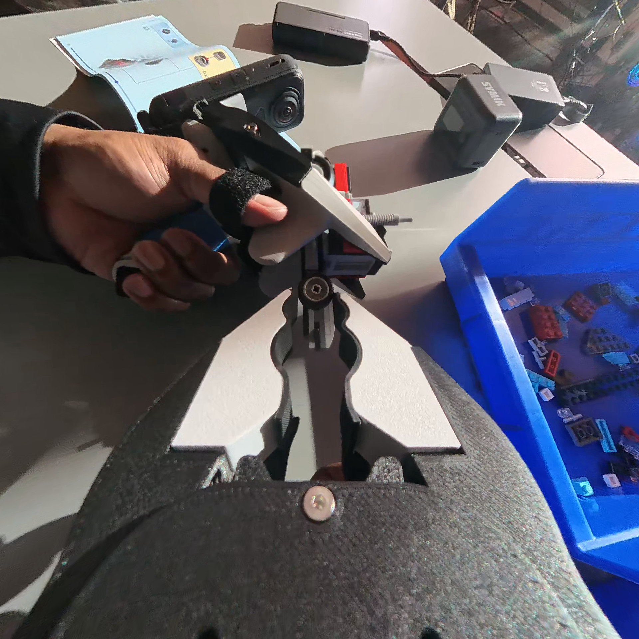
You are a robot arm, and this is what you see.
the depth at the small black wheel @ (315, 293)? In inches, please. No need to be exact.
6
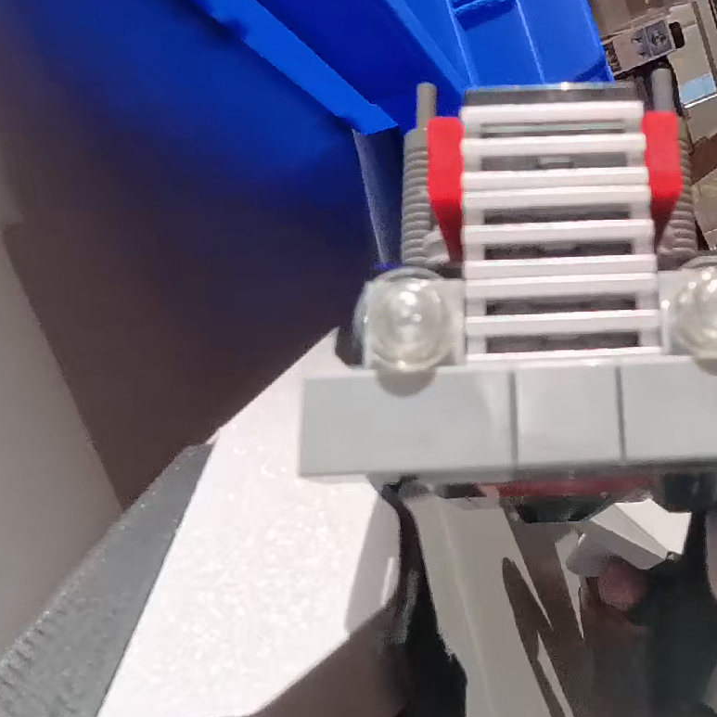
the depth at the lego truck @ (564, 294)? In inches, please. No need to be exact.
3
